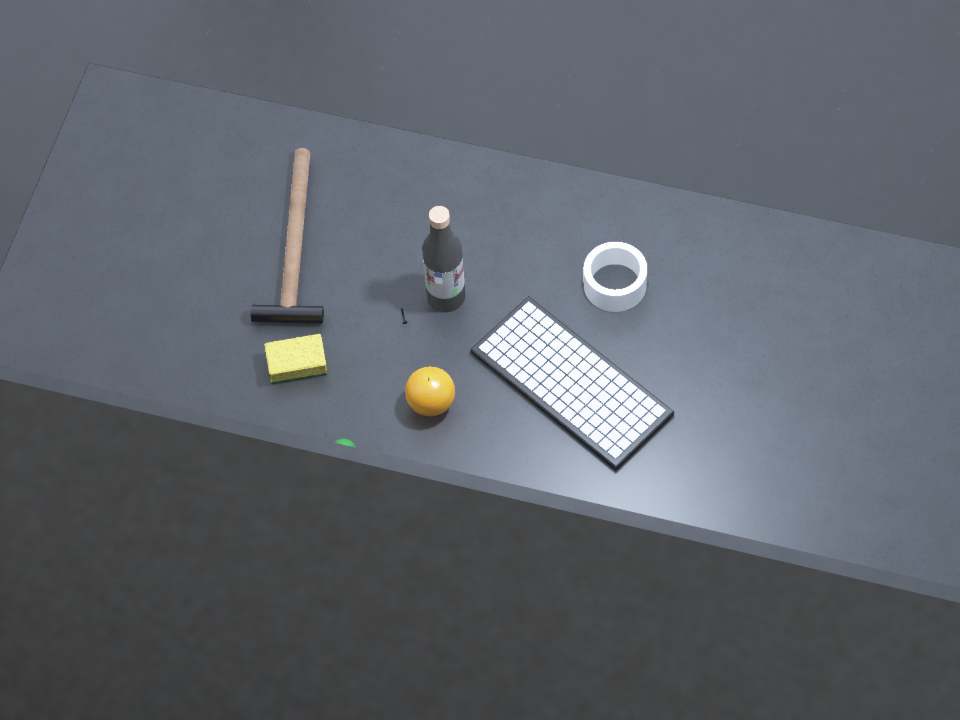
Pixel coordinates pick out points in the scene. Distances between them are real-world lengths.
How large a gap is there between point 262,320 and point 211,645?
0.503 m

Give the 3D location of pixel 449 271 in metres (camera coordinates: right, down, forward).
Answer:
(-0.046, -0.133, 4.175)

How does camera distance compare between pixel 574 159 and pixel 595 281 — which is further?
pixel 574 159

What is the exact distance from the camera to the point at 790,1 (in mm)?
5660

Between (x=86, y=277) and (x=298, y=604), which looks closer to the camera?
(x=298, y=604)

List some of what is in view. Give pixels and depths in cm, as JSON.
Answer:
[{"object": "sponge", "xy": [295, 359], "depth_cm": 420.4}, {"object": "hammer", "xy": [292, 256], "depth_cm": 430.6}]

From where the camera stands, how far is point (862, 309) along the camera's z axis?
425.2cm

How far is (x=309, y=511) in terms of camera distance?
145.97 inches

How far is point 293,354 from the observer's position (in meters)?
4.209

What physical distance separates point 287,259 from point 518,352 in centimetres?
39.6

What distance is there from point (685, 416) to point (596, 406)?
135mm

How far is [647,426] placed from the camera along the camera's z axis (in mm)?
4144

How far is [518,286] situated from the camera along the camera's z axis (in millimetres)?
4294

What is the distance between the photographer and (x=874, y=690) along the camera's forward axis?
3.701 metres

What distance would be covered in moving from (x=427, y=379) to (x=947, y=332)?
2.626 ft

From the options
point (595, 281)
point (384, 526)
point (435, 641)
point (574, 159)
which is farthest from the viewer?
point (574, 159)

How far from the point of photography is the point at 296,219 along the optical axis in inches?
170.85

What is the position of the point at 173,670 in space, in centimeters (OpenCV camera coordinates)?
(-48.2, 48.9, 435.8)
